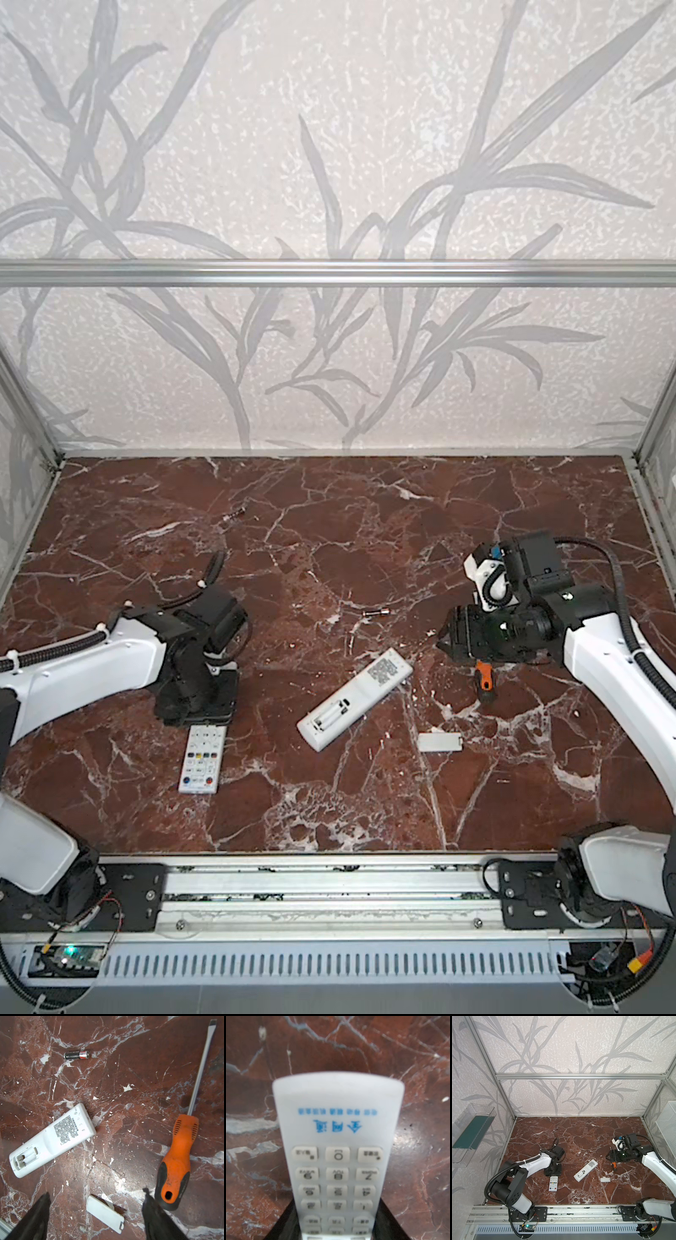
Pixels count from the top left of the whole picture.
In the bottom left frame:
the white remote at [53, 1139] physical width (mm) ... 48
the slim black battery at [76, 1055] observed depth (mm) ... 223
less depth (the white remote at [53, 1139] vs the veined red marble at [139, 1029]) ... veined red marble
